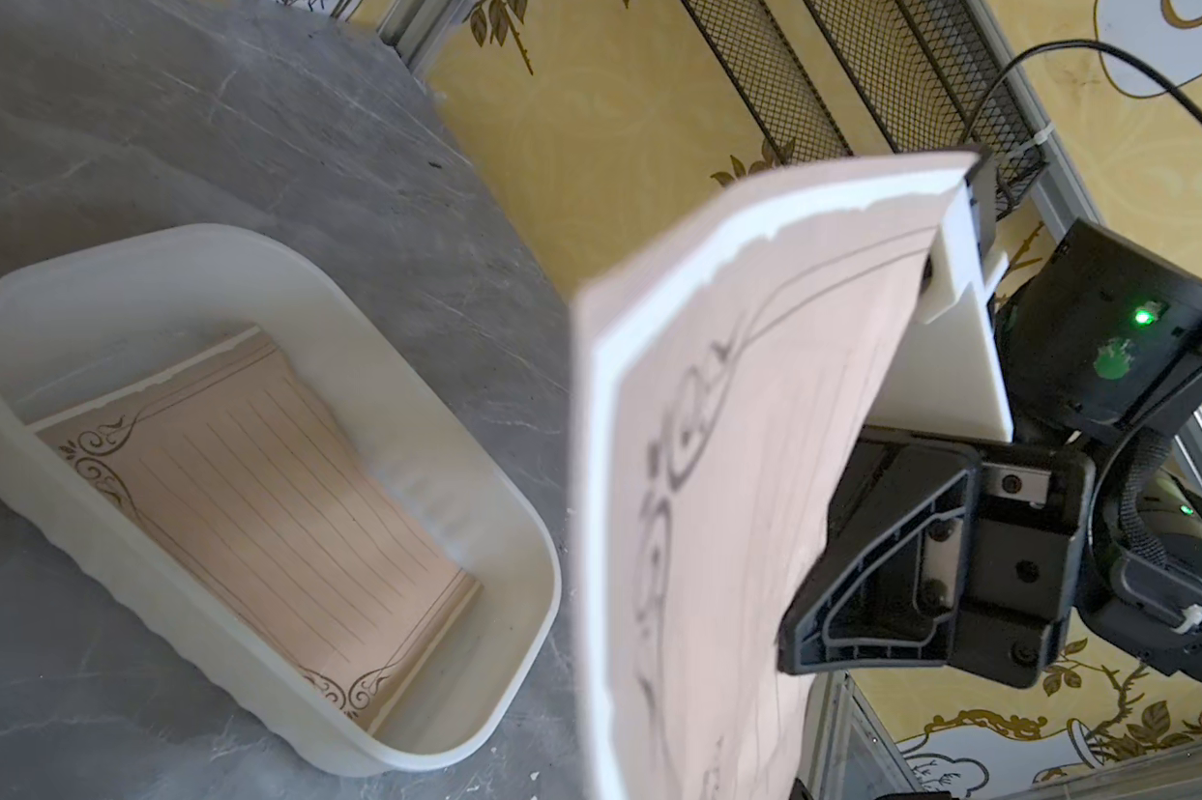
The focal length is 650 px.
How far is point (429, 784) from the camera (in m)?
0.329
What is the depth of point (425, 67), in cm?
66.4
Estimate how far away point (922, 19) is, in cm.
49.0
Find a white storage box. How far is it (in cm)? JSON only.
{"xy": [89, 320], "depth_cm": 27.0}
